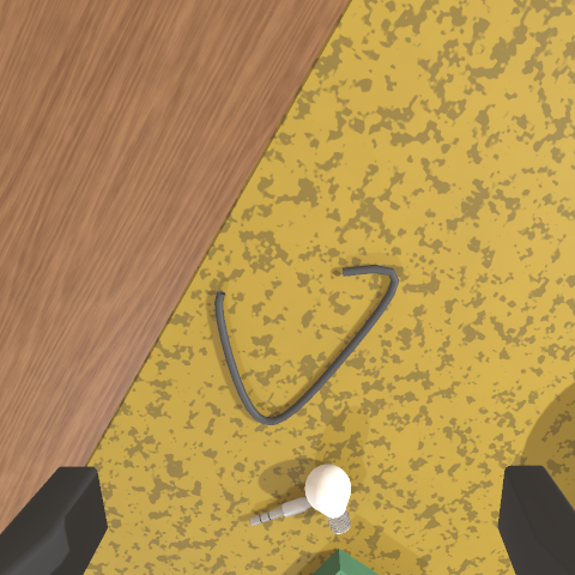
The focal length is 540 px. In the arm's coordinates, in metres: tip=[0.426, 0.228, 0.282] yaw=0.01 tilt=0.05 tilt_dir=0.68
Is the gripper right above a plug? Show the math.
Plug: pixel (283, 510)
Going straight down, the gripper lands at: (307, 244)
Error right in the image ≈ -0.023 m
Error up in the image ≈ -0.217 m
Image right, in the arm's axes = (cos(yaw), sin(yaw)) = (cos(0.01), sin(0.01)) = (1.000, 0.010)
Image up, in the arm's axes = (-sin(yaw), cos(yaw)) = (-0.010, 1.000)
Move = error right × image right + error up × image up = -0.023 × (1.000, 0.010) + (-0.217) × (-0.010, 1.000) = (-0.021, -0.217) m
New position = tip + move = (0.426, 0.228) + (-0.021, -0.217) = (0.405, 0.011) m
Length of the move = √((-0.021)² + (-0.217)²) = 0.218 m
Lined up (within 0.02 m)? 0.218 ≥ 0.02, so no
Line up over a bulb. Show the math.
Bulb: pixel (330, 495)
Going straight down, the gripper lands at: (307, 244)
Error right in the image ≈ 0.013 m
Error up in the image ≈ -0.183 m
Image right, in the arm's axes = (cos(yaw), sin(yaw)) = (cos(0.01), sin(0.01)) = (1.000, 0.010)
Image up, in the arm's axes = (-sin(yaw), cos(yaw)) = (-0.010, 1.000)
Move = error right × image right + error up × image up = 0.013 × (1.000, 0.010) + (-0.183) × (-0.010, 1.000) = (0.015, -0.183) m
New position = tip + move = (0.426, 0.228) + (0.015, -0.183) = (0.441, 0.045) m
Length of the move = √(0.015² + (-0.183)²) = 0.184 m
Lined up before the move (within 0.02 m)? 0.184 ≥ 0.02, so no
